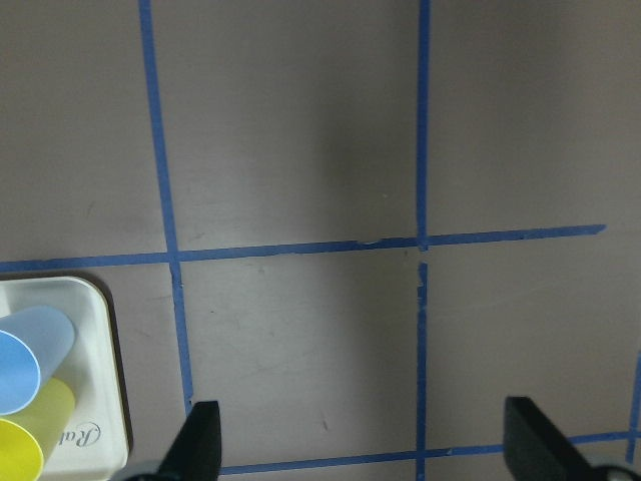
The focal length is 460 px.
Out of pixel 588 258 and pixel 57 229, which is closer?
pixel 57 229

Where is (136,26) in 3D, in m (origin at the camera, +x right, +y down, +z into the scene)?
(-0.159, -0.184, 0.396)

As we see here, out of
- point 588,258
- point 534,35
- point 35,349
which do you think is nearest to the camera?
point 35,349

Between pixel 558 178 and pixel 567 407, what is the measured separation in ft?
0.827

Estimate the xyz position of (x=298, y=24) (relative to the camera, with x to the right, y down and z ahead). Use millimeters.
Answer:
(-21, -189, 404)

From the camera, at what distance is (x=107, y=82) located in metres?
0.405

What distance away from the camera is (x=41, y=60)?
397 millimetres

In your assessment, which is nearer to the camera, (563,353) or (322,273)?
(322,273)

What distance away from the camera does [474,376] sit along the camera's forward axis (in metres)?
0.492

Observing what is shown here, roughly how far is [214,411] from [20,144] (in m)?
0.386

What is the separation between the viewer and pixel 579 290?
0.477 m

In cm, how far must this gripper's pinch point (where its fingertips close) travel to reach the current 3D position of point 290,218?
29.6

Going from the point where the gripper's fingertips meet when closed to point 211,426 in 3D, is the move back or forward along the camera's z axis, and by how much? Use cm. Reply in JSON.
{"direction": "back", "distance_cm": 2.6}

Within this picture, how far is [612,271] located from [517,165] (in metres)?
0.154

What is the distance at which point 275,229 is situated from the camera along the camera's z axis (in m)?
0.444

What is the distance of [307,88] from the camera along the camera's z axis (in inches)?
16.40

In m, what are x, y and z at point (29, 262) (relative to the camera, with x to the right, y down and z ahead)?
(-0.277, 0.019, 0.437)

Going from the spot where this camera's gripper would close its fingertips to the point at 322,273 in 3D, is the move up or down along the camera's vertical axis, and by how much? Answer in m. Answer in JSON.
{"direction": "up", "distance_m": 0.027}

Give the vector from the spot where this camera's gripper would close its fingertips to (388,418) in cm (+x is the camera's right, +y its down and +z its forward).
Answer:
(5.7, 13.1, 33.7)

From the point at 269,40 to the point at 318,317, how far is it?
0.262m

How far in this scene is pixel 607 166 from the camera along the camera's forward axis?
45.0cm

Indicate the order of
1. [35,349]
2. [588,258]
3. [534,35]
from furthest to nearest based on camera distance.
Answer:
[588,258], [534,35], [35,349]

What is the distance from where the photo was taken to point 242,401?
1.581 feet

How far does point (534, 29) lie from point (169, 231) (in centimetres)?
38.1

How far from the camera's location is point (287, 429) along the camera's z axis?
19.38 inches

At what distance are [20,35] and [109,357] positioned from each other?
0.985 feet
